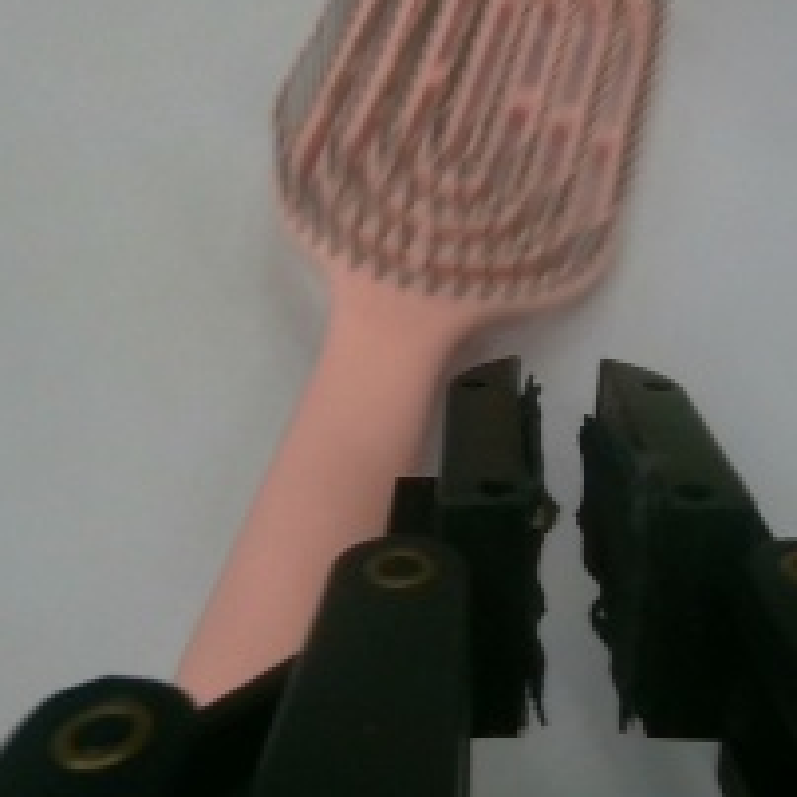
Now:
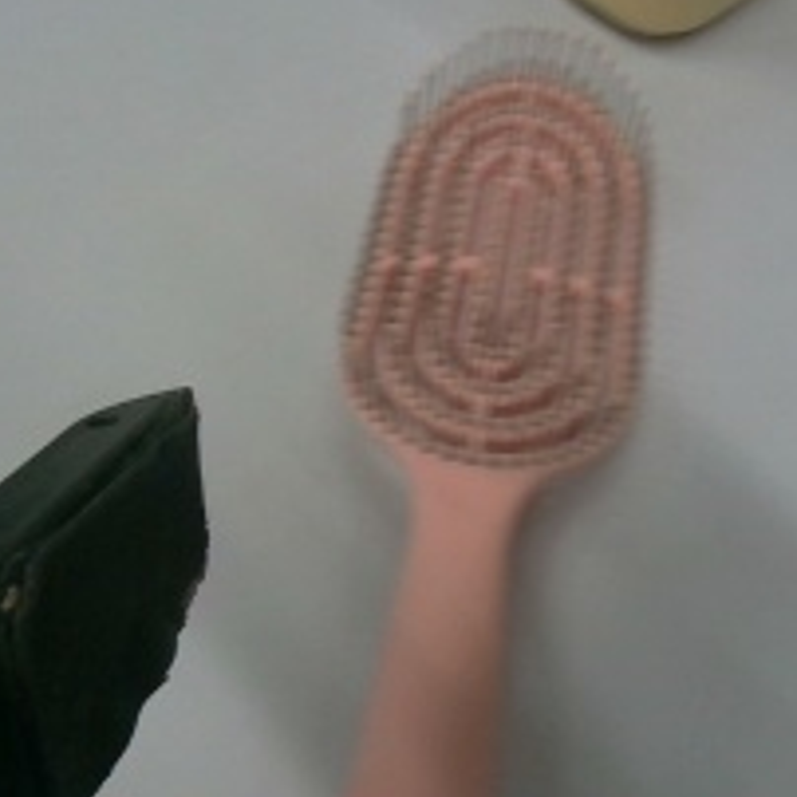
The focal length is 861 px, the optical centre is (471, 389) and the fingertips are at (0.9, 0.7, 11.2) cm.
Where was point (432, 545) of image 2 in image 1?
[349, 362]
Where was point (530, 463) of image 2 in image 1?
[474, 295]
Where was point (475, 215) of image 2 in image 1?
[452, 28]
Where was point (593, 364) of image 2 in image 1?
[568, 203]
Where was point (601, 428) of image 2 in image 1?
[562, 271]
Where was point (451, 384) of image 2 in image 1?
[398, 203]
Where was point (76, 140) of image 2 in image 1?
out of view
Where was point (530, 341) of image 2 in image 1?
[498, 167]
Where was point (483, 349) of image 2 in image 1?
[441, 170]
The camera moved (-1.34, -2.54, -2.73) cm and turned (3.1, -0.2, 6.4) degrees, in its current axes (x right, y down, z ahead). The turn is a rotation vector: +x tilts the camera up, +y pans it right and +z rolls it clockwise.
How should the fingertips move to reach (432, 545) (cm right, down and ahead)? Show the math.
Same point in image 1: (349, 362)
Lens distortion: small
Without the rotation = (349, 362) rotated by (-3.1, 0.2, -6.4) degrees = (352, 422)
Parallax in y = 422 - 545 = -123 px
Pixels from centre = 422 - 389 = 33 px
Depth = (focal length * move down - pixels from centre * move ahead) / parallax = (861 * (-2.54) - 33 * (-2.73)) / (-123) = (-2186.94 - (-90.09)) / (-123) = -2096.85 / (-123) = 17.0 cm
Right of the camera = (x - centre x) * depth / focal length = (432 - 471) * 17.0 / 861 = -0.8 cm
Down from the camera = (y - centre y) * depth / focal length = (545 - 389) * 17.0 / 861 = 3.1 cm
From the fingertips = (right, down, depth) - fingertips = (-0.8, 3.1, 17.0) - (0.9, 0.7, 11.2) = (-1.7, 2.4, 5.8) cm
Would the fingertips close on that exact spot? no
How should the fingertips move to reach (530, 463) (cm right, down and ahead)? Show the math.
Same point in image 1: (474, 295)
Lens distortion: small
Without the rotation = (474, 295) rotated by (-3.1, 0.2, -6.4) degrees = (469, 342)
Parallax in y = 342 - 463 = -121 px
Pixels from centre = 342 - 389 = -47 px
Depth = (focal length * move down - pixels from centre * move ahead) / parallax = (861 * (-2.54) - (-47) * (-2.73)) / (-121) = (-2186.94 - 128.31) / (-121) = -2315.25 / (-121) = 19.1 cm
Right of the camera = (x - centre x) * depth / focal length = (530 - 471) * 19.1 / 861 = 1.3 cm
Down from the camera = (y - centre y) * depth / focal length = (463 - 389) * 19.1 / 861 = 1.6 cm
From the fingertips = (right, down, depth) - fingertips = (1.3, 1.6, 19.1) - (0.9, 0.7, 11.2) = (0.4, 0.9, 7.9) cm
Would the fingertips close on that exact spot? no
